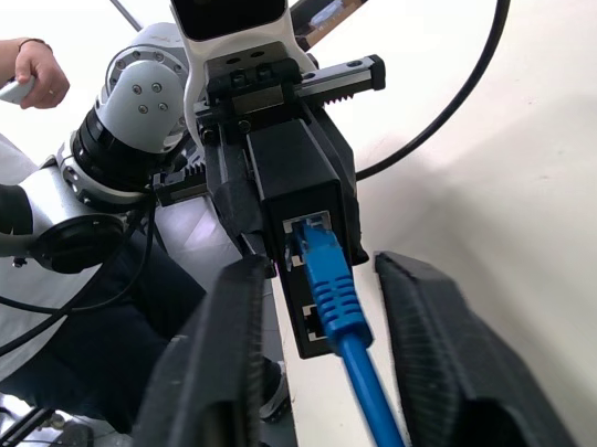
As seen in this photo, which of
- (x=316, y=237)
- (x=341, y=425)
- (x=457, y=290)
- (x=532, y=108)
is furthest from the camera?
(x=532, y=108)

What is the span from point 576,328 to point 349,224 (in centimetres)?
10.6

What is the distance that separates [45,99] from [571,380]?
0.78 m

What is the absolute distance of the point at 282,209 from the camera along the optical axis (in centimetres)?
11.6

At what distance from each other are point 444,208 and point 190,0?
175mm

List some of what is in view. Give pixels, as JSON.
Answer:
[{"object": "blue Ethernet cable", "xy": [332, 296]}]

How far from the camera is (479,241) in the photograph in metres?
0.22

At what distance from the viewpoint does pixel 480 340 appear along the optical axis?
66mm

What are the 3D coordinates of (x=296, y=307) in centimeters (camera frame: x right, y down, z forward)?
(0.0, 2.5, 12.8)

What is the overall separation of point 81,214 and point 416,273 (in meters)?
0.25

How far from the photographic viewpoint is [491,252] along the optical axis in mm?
213

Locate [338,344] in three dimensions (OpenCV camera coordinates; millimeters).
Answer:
(8, 24, 86)

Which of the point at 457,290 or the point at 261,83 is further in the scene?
the point at 261,83

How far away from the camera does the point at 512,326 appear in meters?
0.18

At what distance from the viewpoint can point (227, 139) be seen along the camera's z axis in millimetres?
152

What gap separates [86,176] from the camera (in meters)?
0.26

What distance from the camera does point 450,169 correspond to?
0.884 feet

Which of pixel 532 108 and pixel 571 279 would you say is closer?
pixel 571 279
